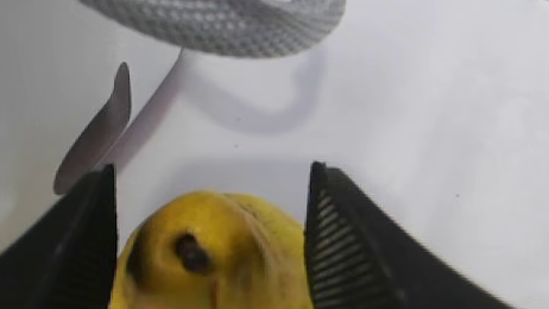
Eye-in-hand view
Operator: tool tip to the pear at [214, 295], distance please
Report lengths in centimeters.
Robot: around 1.8 centimeters
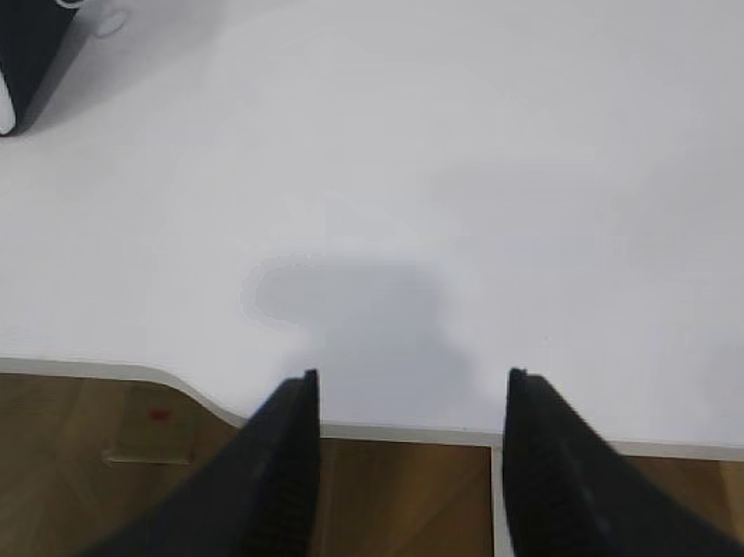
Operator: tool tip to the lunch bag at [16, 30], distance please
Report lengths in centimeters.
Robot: around 37.9 centimeters
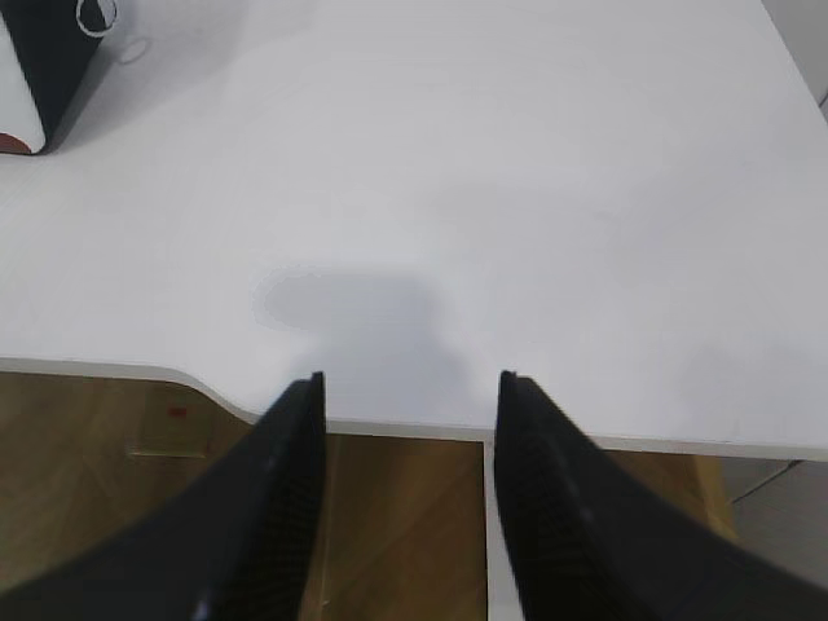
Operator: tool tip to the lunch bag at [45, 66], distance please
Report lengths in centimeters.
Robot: around 37.9 centimeters
